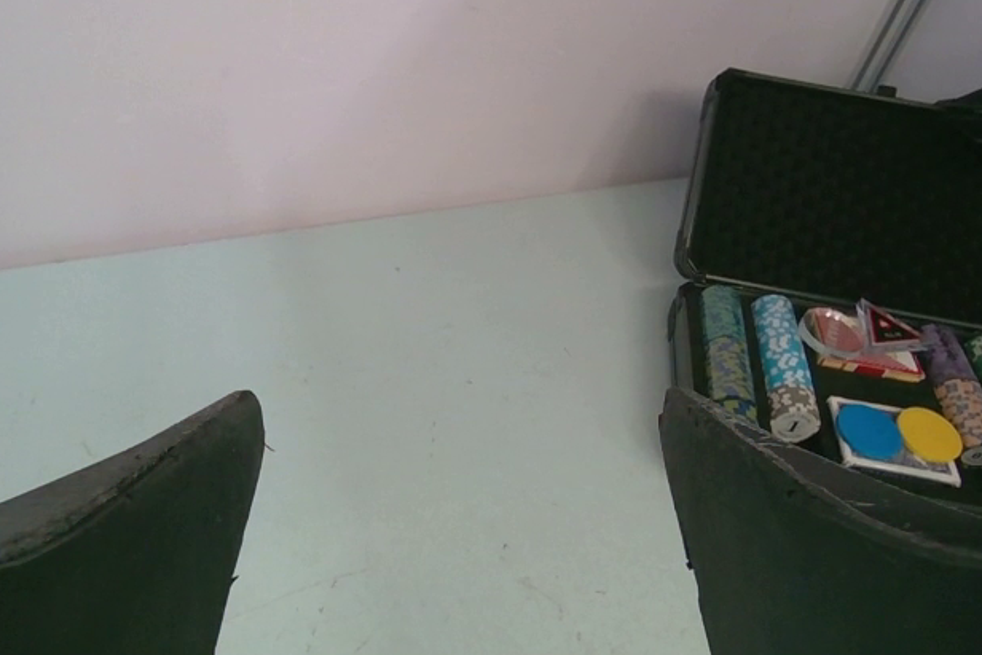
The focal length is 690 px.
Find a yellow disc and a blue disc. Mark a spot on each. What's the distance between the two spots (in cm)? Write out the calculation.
Yellow disc: pixel (930, 437), depth ≈ 55.0 cm
Blue disc: pixel (864, 424), depth ≈ 55.4 cm
Difference across the image ≈ 5.2 cm
Depth difference = 55.4 - 55.0 = 0.4 cm
Straight-line distance = sqrt(difference across the image^2 + depth difference^2) = sqrt(5.2^2 + 0.4^2) = 5.2 cm
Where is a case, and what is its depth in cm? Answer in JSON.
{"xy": [850, 203], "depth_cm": 67.0}
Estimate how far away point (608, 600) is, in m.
0.495
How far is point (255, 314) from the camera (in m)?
0.649
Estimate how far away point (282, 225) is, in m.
0.740
